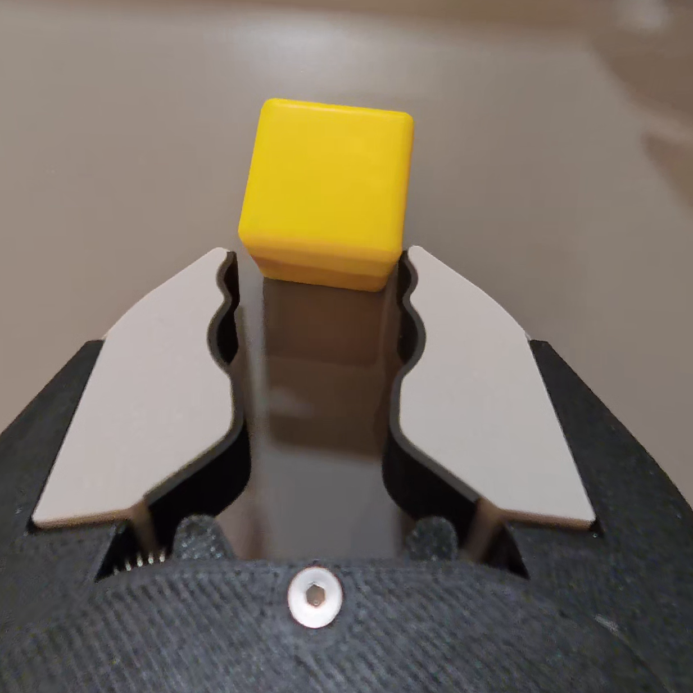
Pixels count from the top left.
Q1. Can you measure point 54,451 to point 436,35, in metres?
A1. about 0.180 m

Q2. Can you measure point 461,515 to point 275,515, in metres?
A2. about 0.087 m

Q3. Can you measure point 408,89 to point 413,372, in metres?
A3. about 0.123 m

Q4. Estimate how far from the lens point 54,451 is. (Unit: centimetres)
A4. about 7.0 cm

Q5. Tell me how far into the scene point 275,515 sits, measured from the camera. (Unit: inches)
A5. about 5.7 in

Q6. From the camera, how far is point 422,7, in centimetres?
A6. about 16.1 cm

